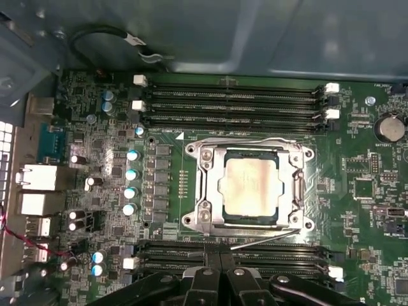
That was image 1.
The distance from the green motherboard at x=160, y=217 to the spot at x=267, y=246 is 8 centimetres.
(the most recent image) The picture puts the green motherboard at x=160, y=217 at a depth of 19 centimetres.
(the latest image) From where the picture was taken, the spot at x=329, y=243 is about 20 centimetres away.
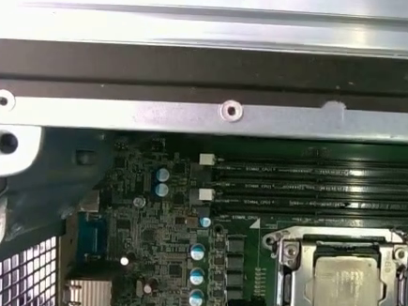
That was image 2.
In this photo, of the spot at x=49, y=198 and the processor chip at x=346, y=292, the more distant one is the processor chip at x=346, y=292.
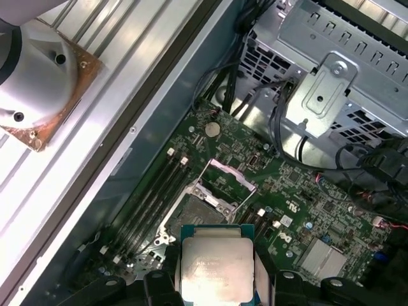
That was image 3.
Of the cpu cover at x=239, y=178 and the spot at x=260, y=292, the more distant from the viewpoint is the cpu cover at x=239, y=178.
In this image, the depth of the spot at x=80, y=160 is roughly 36 centimetres.
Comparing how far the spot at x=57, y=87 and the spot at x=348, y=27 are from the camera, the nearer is the spot at x=348, y=27.
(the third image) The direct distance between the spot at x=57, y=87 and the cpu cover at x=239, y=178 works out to 26 centimetres.
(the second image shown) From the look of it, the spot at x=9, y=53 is 8 centimetres from the camera.
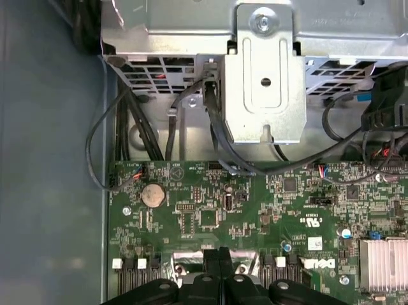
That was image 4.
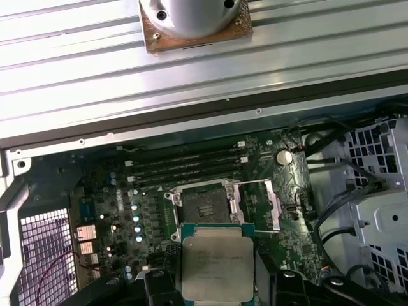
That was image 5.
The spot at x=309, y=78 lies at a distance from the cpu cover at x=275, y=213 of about 20 centimetres.
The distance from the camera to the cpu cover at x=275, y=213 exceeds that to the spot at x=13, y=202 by 12 centimetres.
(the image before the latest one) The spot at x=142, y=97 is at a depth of 24 centimetres.
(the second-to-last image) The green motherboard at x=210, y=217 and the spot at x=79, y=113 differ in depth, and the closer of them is the spot at x=79, y=113.
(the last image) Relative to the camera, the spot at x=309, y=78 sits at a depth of 36 centimetres.
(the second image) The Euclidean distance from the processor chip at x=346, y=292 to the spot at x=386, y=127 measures 17 centimetres.
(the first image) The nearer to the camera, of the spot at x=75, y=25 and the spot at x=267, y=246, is the spot at x=75, y=25.
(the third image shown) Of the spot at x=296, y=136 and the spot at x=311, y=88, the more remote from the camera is the spot at x=296, y=136.
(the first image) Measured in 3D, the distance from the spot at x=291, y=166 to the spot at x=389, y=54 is 10 centimetres.
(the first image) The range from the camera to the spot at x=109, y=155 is 20 centimetres.
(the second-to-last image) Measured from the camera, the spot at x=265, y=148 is 24 centimetres away.
